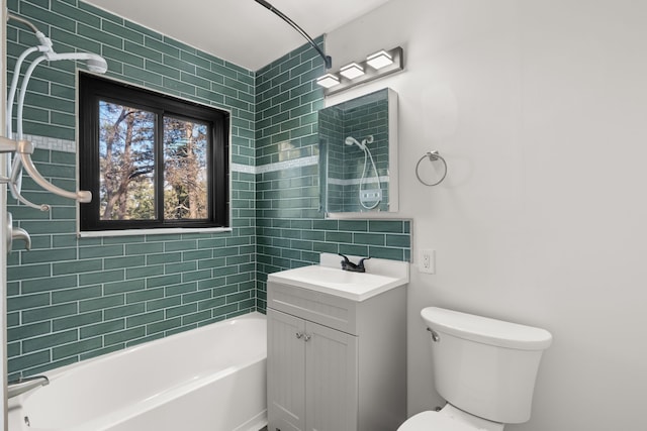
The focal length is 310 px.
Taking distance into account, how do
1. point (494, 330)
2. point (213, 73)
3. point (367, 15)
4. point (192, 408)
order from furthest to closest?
point (213, 73) > point (367, 15) > point (192, 408) > point (494, 330)

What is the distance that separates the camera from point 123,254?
2.11 meters

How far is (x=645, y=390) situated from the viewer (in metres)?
1.21

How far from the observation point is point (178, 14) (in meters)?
2.07

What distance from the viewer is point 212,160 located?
269 cm

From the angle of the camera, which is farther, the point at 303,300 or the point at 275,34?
the point at 275,34

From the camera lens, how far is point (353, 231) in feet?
7.00

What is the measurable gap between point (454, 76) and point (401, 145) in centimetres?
45

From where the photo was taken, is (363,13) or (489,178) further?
(363,13)

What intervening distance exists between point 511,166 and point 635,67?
0.55 metres

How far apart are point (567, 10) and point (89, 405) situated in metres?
3.24

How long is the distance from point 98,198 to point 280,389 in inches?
66.6

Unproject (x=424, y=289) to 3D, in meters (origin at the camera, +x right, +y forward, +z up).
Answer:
(0.58, 1.79, -0.42)

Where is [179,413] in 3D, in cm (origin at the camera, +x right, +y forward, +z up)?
(-77, 168, -107)

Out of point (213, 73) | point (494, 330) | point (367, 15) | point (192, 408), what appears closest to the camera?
point (494, 330)

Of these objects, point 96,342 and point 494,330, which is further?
point 96,342

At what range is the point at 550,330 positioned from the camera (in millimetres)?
1401

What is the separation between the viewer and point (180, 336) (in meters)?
2.33

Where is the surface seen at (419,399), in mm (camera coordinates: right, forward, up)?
(553, 1810, -1065)

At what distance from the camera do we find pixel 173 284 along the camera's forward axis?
2344 mm

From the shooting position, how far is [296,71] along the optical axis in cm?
250

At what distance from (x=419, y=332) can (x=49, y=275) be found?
2176 millimetres

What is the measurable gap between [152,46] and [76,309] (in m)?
1.82
